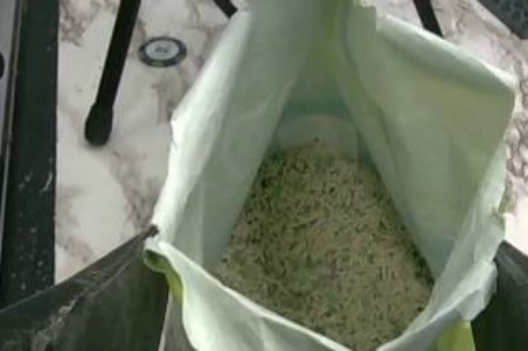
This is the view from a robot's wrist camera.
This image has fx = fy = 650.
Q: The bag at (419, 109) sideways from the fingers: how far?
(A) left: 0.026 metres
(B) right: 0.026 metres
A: B
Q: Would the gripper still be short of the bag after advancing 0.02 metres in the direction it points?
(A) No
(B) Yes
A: B
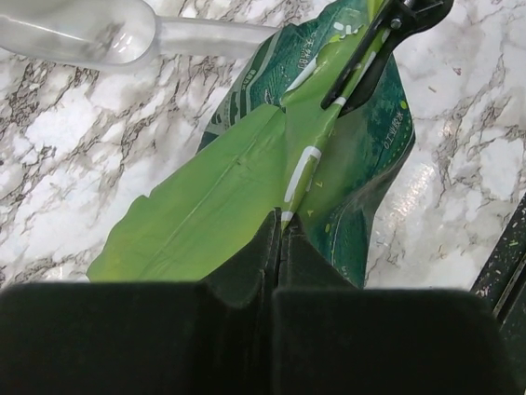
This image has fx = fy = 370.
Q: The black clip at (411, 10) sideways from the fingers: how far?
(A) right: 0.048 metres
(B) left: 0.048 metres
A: A
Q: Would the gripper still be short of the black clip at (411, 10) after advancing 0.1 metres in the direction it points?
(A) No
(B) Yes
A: A
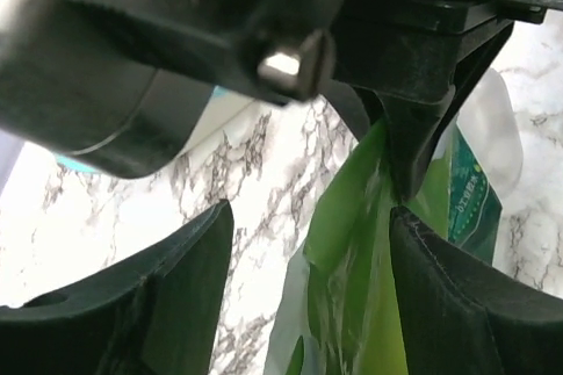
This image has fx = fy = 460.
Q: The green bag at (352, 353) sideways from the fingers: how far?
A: Right: 0.013 metres
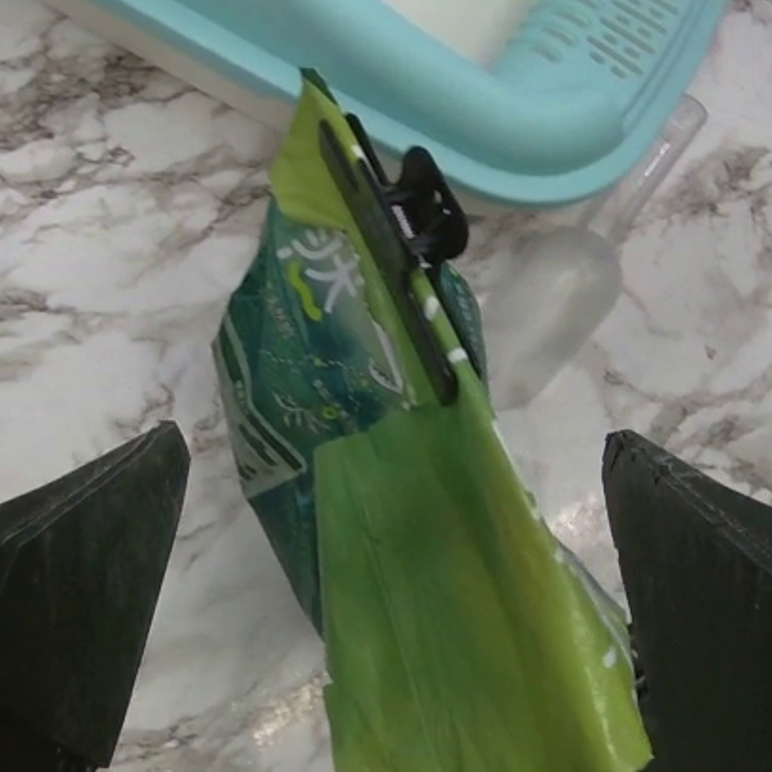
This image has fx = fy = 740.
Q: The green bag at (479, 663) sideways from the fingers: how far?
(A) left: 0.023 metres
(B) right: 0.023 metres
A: B
